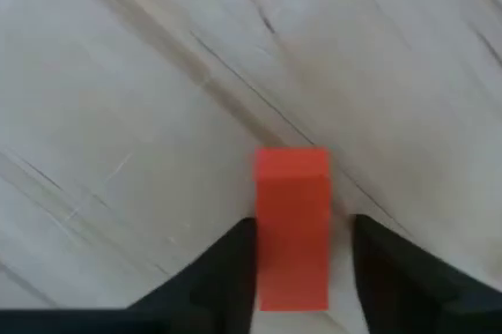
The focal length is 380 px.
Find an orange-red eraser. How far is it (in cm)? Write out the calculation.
Position in the image: (293, 173)
Opposite edges: (292, 148), (292, 310)
Apparent size = 310 − 148 = 162 px
Actual size ≈ 4.0 cm
Depth = focal length × actual size / apparent size = 380 × 4.0 / 162 = 9.4 cm
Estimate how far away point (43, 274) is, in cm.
10.0
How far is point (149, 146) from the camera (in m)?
0.094
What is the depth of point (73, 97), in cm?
9.2
